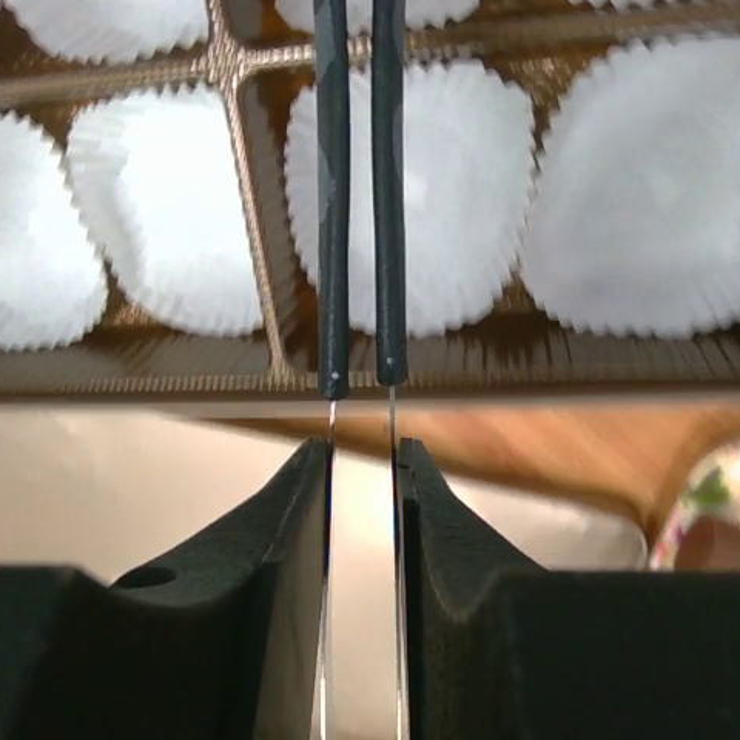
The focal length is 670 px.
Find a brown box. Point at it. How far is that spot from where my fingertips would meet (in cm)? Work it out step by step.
Where the fingertips would meet: at (364, 454), depth ≈ 14.9 cm
Brown box: at (514, 358), depth ≈ 21.5 cm
Forward = object depth - fingertip depth = 21.5 - 14.9 = 6.6 cm
Right of the fingertips ≈ 4.6 cm
Down from the fingertips ≈ -2.2 cm
Total distance = √(forward² + right² + down²) = √(6.6² + 4.6² + (-2.2)²) = 8.3 cm
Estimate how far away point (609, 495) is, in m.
0.272
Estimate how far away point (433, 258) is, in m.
0.233
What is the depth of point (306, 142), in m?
0.209
